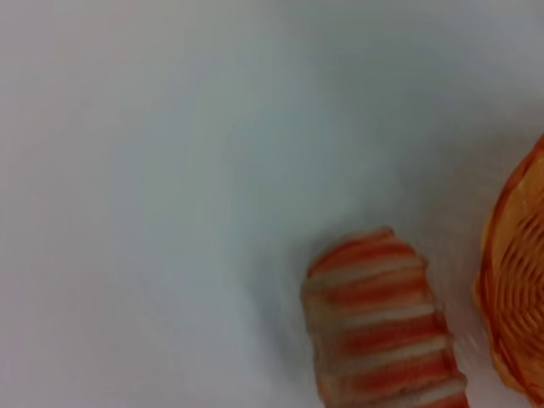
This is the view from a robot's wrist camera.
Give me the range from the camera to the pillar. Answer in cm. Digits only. pillar not found
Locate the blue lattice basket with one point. no blue lattice basket in this image
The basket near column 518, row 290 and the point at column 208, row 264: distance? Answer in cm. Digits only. 16
